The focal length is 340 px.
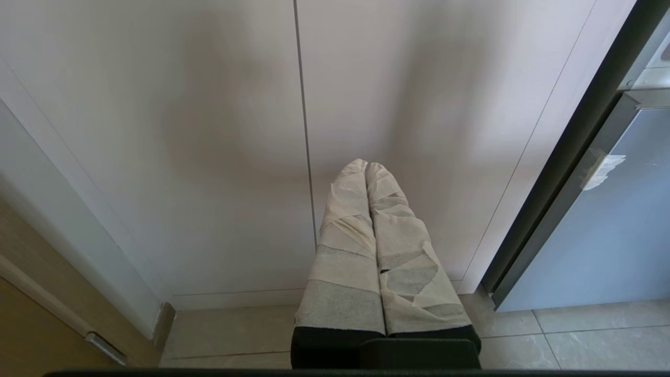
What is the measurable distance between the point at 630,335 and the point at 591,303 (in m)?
0.141

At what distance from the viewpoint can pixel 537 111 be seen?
660 millimetres

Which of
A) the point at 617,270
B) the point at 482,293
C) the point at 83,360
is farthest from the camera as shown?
the point at 482,293

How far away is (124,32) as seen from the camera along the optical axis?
0.494 metres

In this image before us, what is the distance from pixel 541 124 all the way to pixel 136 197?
0.849m

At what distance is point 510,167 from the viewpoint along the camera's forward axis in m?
0.760

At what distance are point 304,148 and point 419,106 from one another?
0.763ft

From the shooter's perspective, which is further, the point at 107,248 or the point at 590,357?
the point at 590,357

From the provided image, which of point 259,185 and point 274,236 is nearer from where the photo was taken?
point 259,185

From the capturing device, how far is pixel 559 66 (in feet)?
1.947

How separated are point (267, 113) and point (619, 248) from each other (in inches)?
37.10

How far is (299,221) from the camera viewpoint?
32.88 inches

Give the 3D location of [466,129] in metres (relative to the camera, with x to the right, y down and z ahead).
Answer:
(0.263, -0.122, 0.676)

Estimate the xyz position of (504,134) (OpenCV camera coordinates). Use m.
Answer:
(0.348, -0.114, 0.693)

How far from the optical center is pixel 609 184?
69.6cm

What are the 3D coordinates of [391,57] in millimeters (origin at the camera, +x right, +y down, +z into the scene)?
(95, -218, 558)

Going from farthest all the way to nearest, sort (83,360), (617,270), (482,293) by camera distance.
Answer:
(482,293) → (617,270) → (83,360)

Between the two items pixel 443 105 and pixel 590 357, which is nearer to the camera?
pixel 443 105

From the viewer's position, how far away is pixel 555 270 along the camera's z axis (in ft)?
3.055

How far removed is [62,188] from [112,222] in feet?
0.446

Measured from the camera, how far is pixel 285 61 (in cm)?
54.8

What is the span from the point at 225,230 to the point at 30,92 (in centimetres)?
44.0

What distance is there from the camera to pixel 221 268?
3.115ft
